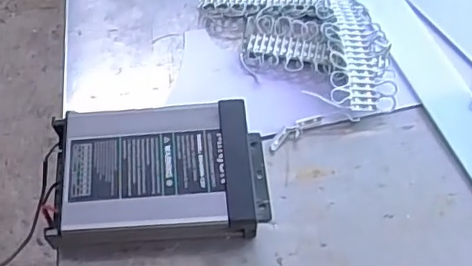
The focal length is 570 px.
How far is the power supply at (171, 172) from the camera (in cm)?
50.1
